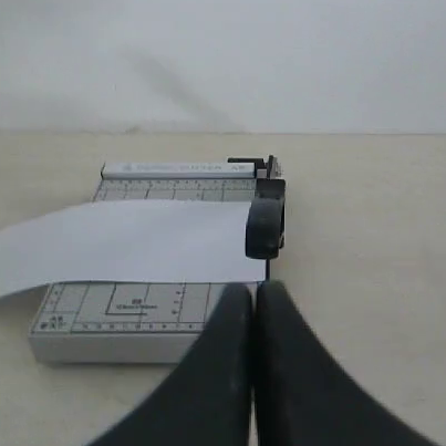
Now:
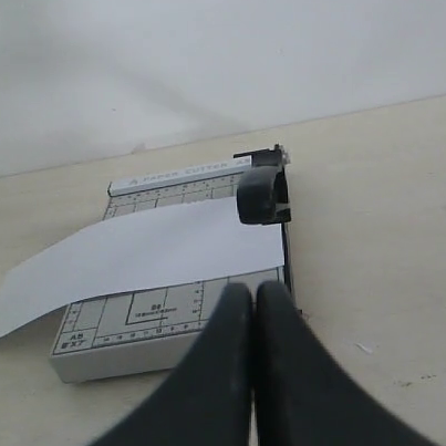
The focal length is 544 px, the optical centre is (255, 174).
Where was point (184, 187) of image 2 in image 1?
[176, 183]
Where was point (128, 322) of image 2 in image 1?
[108, 312]
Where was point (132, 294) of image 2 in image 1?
[114, 285]
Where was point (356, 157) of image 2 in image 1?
[345, 180]
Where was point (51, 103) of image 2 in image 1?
[54, 71]
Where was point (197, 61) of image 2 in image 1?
[207, 57]
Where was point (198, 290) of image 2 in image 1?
[179, 291]
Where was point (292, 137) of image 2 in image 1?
[283, 147]
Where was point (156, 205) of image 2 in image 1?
[147, 196]
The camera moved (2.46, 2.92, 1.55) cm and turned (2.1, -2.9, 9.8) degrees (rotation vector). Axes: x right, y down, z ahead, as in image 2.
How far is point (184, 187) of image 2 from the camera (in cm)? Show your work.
Match in image 1: (176, 183)
Lens distortion: small
Without the rotation = (176, 183) rotated by (-2.1, 2.9, -9.8) degrees = (208, 214)
Parallax in y = 214 - 187 = 27 px
Pixels from centre = 214 - 174 = 40 px
Depth = (focal length * move down - pixels from centre * move ahead) / parallax = (544 * 2.92 - 40 * 1.55) / 27 = (1588.48 - 62) / 27 = 1526.48 / 27 = 56.5 cm
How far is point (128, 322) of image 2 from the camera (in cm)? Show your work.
Match in image 1: (108, 312)
Lens distortion: small
Without the rotation = (108, 312) rotated by (-2.1, 2.9, -9.8) degrees = (163, 352)
Parallax in x = 163 - 128 = 35 px
Pixels from centre = 163 - 255 = -92 px
Depth = (focal length * move right - pixels from centre * move ahead) / parallax = (544 * 2.46 - (-92) * 1.55) / 35 = (1338.24 - (-142.6)) / 35 = 1480.84 / 35 = 42.3 cm
